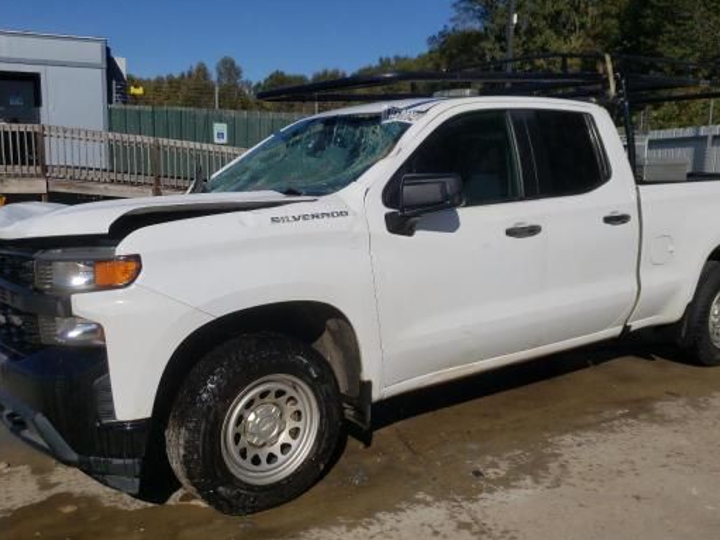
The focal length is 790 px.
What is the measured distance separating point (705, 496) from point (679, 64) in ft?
10.0

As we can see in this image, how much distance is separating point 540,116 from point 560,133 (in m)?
0.19

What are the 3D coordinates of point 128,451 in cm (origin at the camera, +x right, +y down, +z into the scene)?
(-94, 74, 324)

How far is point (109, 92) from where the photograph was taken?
2172 cm

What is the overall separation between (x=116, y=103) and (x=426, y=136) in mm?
20435

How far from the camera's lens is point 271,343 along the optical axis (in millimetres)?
3609

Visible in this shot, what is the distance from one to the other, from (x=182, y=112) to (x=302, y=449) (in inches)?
788

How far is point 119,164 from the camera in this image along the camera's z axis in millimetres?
16864

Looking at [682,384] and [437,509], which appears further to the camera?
[682,384]

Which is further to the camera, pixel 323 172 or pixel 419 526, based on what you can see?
pixel 323 172

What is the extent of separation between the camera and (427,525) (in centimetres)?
355

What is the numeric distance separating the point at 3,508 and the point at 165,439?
0.93 metres

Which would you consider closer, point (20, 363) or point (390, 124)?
point (20, 363)

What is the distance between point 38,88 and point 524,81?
1744 cm

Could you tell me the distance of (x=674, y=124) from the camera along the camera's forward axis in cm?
2498

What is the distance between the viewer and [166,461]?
13.8 ft

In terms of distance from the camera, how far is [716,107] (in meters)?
25.3

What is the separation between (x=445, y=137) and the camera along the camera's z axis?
419 cm

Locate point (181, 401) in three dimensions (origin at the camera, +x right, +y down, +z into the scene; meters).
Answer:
(-0.77, 0.57, 3.43)

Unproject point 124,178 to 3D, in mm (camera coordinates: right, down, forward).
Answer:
(-4685, -1824, 15918)

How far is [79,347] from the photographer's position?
321 centimetres

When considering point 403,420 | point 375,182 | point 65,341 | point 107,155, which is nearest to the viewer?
point 65,341

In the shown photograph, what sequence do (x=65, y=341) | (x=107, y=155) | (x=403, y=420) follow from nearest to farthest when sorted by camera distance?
(x=65, y=341), (x=403, y=420), (x=107, y=155)
